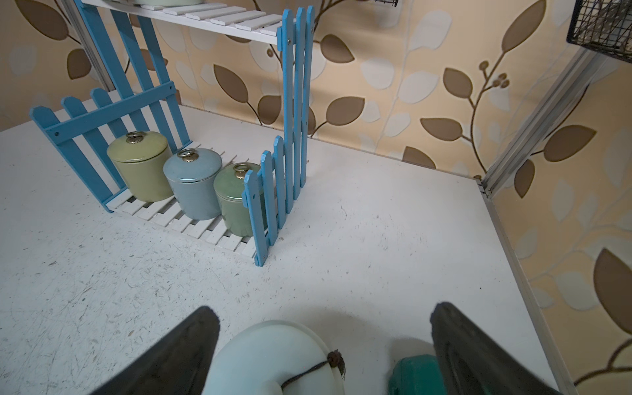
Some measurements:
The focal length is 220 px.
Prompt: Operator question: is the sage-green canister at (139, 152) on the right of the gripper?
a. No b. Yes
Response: a. No

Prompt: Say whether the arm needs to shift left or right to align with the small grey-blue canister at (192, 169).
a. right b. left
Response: b. left

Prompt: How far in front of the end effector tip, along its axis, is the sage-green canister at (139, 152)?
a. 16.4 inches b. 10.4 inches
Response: b. 10.4 inches

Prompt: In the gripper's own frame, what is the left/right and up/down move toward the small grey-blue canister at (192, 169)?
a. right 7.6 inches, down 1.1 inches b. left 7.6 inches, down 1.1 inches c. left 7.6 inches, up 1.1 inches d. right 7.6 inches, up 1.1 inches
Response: b. left 7.6 inches, down 1.1 inches

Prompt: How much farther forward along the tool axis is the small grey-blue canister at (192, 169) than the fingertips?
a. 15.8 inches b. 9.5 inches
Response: b. 9.5 inches

